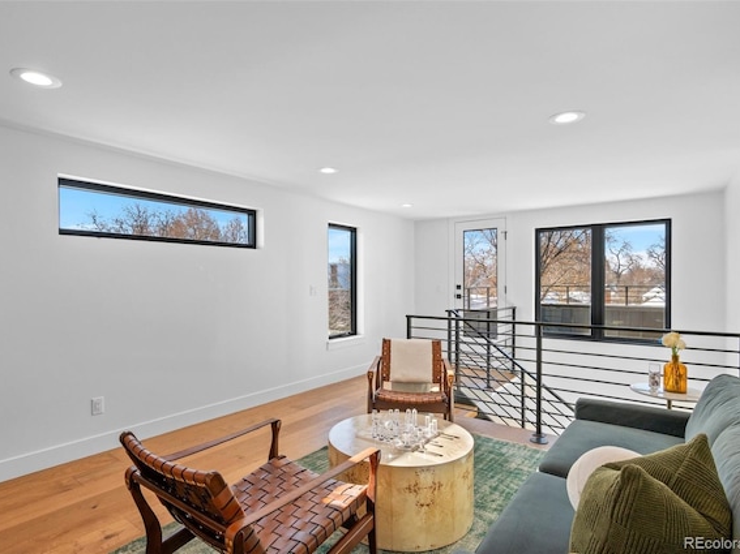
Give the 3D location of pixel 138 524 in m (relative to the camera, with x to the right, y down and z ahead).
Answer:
(-1.20, 1.28, 2.25)

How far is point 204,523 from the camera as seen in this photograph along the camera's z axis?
4.56 ft

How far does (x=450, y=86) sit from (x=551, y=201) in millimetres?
3642

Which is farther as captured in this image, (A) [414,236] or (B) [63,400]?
(A) [414,236]

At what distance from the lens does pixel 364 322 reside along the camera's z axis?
5.96 metres

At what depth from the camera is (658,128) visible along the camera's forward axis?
2.84 m

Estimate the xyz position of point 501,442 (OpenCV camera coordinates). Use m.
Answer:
(0.99, 1.25, 3.39)

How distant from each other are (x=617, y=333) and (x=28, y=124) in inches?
241

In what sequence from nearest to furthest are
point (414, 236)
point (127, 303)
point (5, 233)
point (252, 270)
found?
point (5, 233), point (127, 303), point (252, 270), point (414, 236)

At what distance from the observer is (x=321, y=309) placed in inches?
205

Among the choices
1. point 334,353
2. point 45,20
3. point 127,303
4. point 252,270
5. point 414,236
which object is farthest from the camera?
point 414,236

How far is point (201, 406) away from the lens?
3.83m

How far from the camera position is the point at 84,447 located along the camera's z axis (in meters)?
3.05

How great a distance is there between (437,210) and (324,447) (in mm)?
3732

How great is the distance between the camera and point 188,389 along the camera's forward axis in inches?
147

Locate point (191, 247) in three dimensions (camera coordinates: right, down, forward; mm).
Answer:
(-1550, -259, 3774)

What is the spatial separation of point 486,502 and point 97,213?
3279 mm

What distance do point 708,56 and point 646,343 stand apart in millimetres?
4226

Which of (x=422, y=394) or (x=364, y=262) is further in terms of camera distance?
(x=364, y=262)

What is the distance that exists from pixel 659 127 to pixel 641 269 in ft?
10.3

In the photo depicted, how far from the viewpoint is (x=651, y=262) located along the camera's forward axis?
17.7 ft

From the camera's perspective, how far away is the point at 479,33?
5.68 feet

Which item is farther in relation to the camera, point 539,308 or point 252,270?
point 539,308
